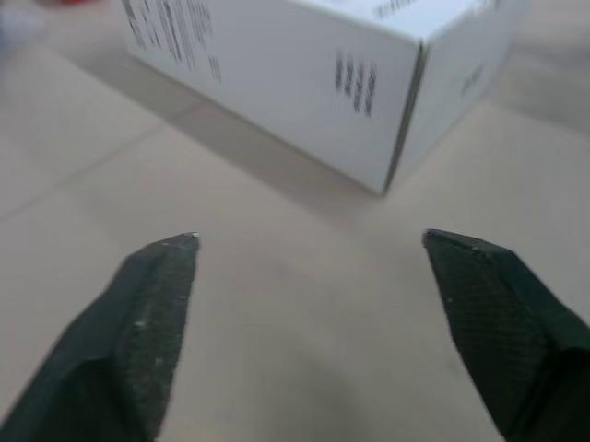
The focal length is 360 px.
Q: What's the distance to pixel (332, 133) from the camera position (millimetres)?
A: 207
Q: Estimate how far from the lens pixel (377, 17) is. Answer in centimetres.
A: 15.0
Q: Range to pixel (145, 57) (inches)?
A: 12.0
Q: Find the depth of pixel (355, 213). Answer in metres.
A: 0.201
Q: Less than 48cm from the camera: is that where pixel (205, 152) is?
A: yes
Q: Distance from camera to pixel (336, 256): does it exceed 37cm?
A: no
